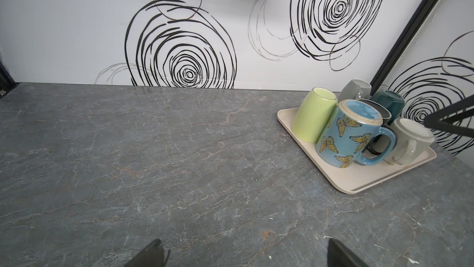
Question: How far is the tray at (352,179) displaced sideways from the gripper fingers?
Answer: 22.6 centimetres right

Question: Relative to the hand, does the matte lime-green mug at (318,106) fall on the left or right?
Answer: right

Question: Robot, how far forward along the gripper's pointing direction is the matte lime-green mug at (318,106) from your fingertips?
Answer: 32.1 centimetres

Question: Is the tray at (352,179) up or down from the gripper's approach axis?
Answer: down

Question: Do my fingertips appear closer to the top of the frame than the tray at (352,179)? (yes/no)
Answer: no

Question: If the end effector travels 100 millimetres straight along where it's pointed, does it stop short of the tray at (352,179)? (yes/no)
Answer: yes

